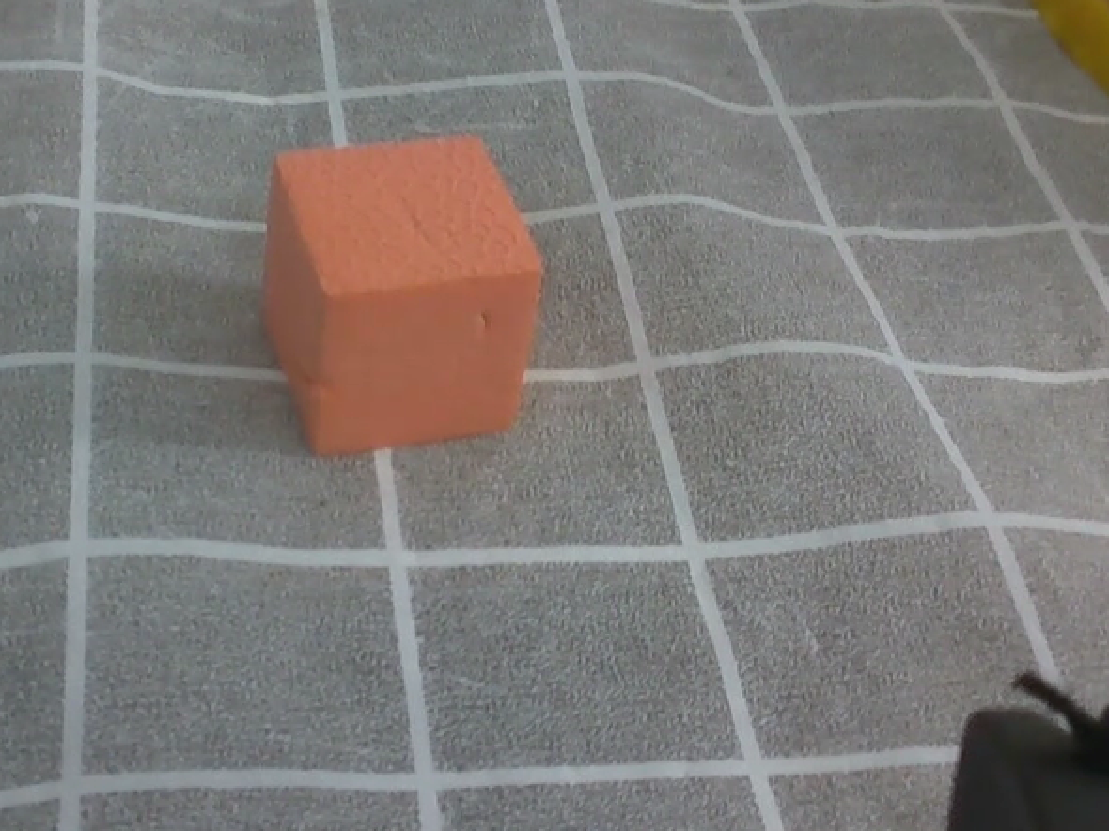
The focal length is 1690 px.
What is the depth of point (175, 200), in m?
0.307
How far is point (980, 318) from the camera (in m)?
0.314
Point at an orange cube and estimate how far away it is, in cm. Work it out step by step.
Location: (399, 252)
Edge pixels: (389, 144), (416, 442)
Apparent size = sqrt((416 - 389)**2 + (442 - 144)**2) = 299 px
Actual size ~ 4.8 cm
Depth = focal length * actual size / apparent size = 1690 * 4.8 / 299 = 27.1 cm
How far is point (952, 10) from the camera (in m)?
0.388
